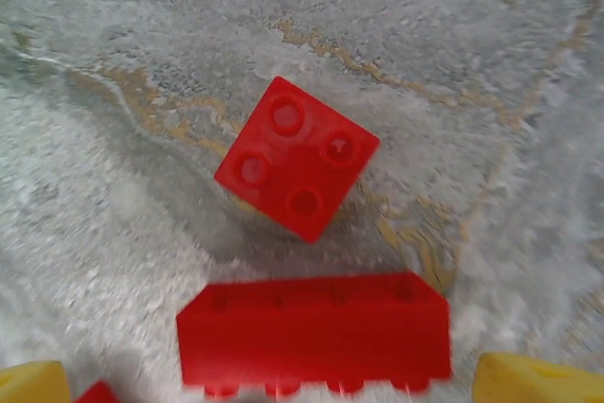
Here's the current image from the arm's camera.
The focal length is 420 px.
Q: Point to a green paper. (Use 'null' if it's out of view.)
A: null
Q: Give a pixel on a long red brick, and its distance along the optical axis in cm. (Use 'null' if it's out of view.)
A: x=313, y=331, 9.6 cm
